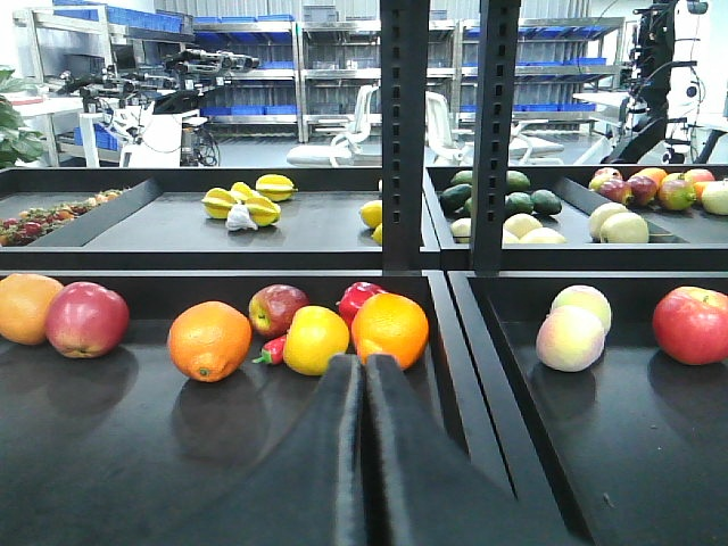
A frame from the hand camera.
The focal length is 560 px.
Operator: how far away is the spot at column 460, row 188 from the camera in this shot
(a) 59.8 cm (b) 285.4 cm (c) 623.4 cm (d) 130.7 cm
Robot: d
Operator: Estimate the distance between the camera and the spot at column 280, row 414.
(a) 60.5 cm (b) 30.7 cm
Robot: a
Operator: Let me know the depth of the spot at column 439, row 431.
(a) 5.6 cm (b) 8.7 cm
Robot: b
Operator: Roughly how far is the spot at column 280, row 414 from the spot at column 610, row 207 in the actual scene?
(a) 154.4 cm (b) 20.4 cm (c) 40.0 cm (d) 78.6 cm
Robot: d
